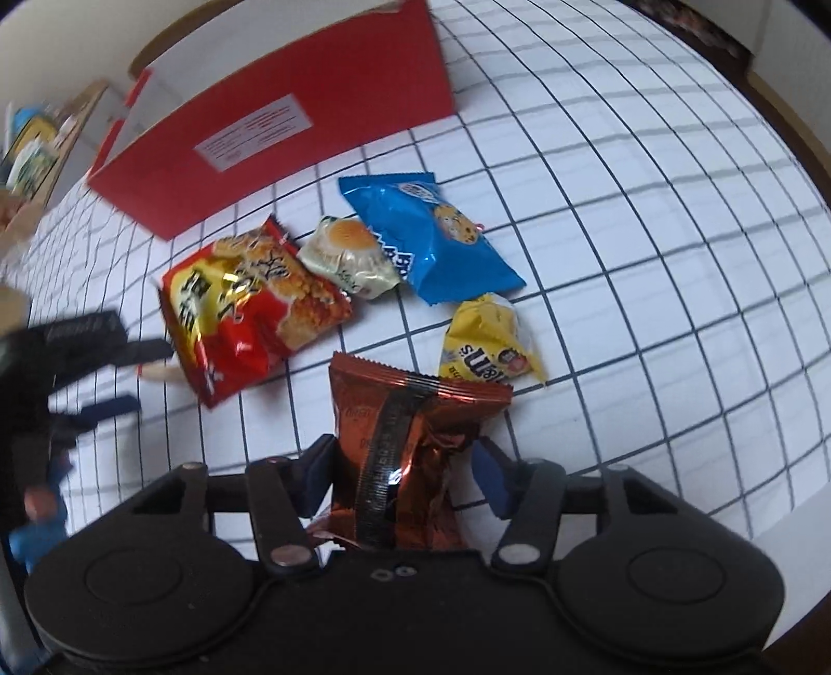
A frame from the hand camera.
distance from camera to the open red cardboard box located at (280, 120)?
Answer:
22.0 cm
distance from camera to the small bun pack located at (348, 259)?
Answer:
19.7 cm
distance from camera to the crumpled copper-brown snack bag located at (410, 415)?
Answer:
13.1 cm
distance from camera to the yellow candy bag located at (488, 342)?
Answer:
16.4 cm
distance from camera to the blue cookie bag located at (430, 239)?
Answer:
17.2 cm
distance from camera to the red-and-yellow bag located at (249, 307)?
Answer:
19.3 cm
